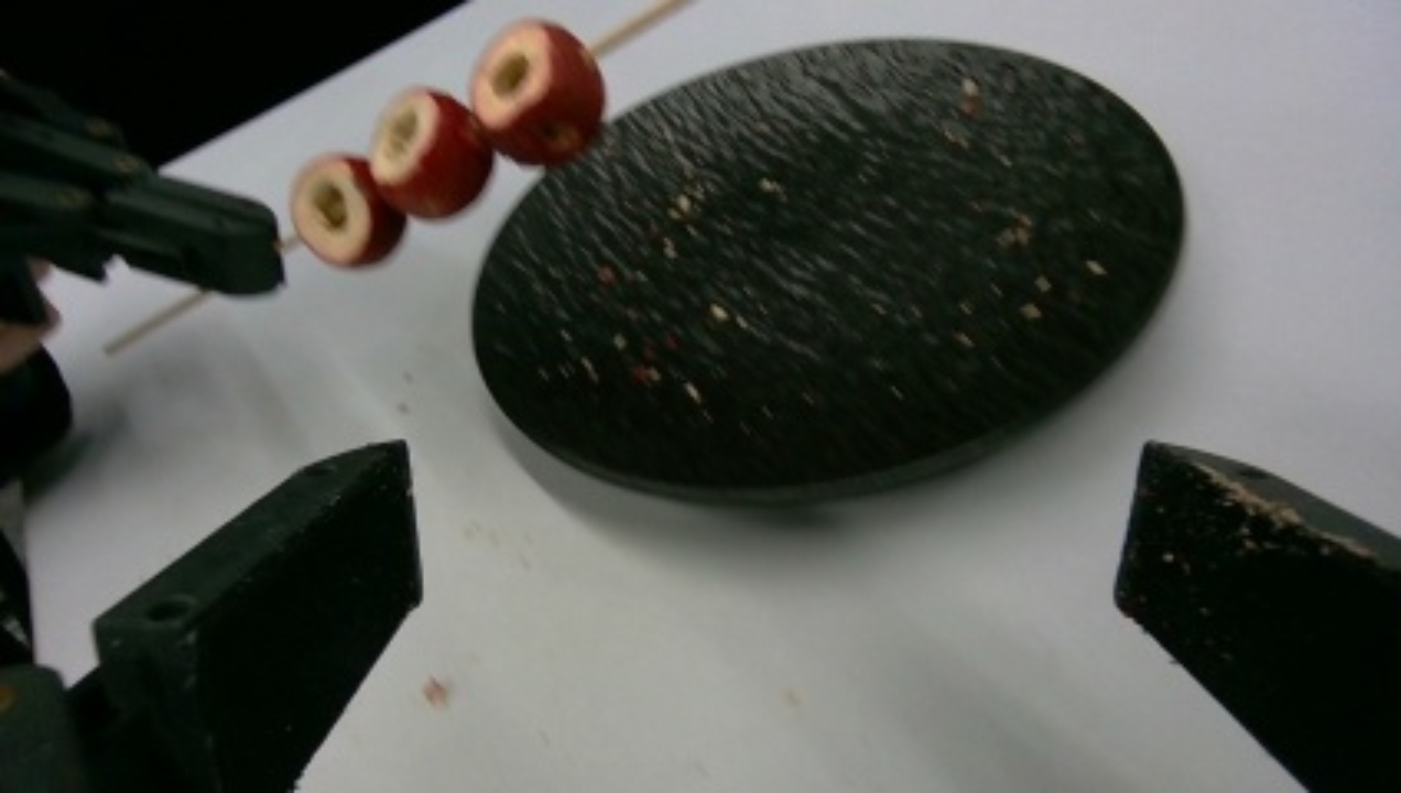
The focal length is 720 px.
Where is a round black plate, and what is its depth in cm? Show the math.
Location: (844, 259)
Edge pixels: (476, 352), (1177, 190)
Size in the image = √((1177 − 476)² + (352 − 190)²) = 719 px
Actual size ≈ 19.9 cm
Depth = focal length × actual size ÷ size in the image = 720 × 19.9 ÷ 719 = 19.9 cm
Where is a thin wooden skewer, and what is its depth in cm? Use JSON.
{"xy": [153, 325], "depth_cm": 33.3}
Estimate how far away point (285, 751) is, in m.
0.065
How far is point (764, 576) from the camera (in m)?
0.172
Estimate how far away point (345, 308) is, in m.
0.297
